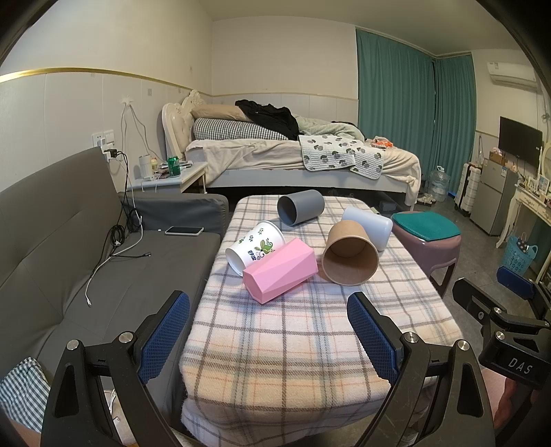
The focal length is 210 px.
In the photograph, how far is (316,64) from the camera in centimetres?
215.3

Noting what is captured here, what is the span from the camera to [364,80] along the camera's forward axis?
222.5 cm

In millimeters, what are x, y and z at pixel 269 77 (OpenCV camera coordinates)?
(31, -2134, 2274)

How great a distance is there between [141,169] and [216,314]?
3.895ft

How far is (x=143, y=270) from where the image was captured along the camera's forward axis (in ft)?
2.09

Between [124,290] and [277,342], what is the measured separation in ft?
1.85

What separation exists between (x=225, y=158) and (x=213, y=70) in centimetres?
189.6

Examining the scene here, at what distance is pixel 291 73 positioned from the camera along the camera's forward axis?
2.24 m

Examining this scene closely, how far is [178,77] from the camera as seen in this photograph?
1405 mm

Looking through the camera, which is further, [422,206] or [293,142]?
[422,206]

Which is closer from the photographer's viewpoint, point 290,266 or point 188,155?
point 290,266

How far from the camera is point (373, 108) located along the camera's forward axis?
2438 millimetres

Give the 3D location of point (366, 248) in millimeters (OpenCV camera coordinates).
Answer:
(168, 22, 332)

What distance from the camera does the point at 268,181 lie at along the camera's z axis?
152.1cm

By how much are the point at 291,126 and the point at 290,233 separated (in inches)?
58.00

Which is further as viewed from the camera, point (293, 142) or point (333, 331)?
point (293, 142)

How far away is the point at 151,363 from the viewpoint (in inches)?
2.43

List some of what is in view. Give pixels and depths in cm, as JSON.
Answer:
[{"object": "white floral cup", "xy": [253, 248], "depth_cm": 31.8}, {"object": "pink cup", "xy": [281, 275], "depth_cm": 27.2}, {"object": "table", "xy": [310, 344], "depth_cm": 22.6}, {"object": "brown paper cup", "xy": [350, 253], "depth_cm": 36.8}]
